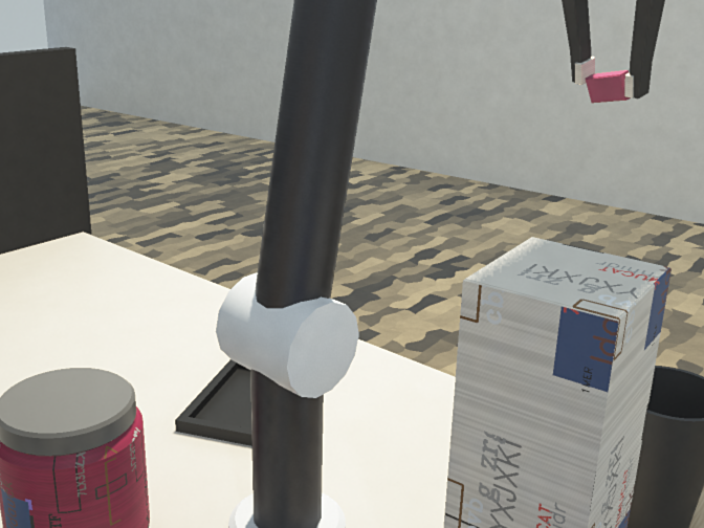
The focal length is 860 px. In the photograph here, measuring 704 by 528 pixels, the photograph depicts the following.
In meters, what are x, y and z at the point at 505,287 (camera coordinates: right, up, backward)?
(0.062, -0.010, -0.349)

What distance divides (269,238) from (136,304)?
471 mm

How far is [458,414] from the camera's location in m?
0.379

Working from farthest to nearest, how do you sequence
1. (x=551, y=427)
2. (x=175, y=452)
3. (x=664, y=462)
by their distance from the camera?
(x=175, y=452), (x=664, y=462), (x=551, y=427)

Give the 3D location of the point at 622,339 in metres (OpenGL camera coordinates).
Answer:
(0.105, -0.029, -0.335)

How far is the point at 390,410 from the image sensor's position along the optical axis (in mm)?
692

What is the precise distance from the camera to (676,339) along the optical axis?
234.1 cm

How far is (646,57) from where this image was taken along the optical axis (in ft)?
2.022

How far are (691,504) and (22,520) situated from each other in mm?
400

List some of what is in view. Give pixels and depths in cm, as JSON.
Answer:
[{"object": "block", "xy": [607, 86], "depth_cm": 65.3}, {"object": "cup", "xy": [677, 447], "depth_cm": 50.8}, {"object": "jar", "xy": [70, 452], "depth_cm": 47.2}]

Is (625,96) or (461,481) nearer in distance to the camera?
(461,481)

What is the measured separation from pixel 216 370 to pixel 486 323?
43.2 cm

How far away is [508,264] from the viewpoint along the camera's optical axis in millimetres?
374

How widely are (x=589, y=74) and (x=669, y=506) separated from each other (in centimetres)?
32.7

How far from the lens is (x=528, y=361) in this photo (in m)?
0.351

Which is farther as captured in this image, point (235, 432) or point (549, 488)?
point (235, 432)

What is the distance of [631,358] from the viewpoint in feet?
1.158

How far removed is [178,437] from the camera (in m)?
0.645
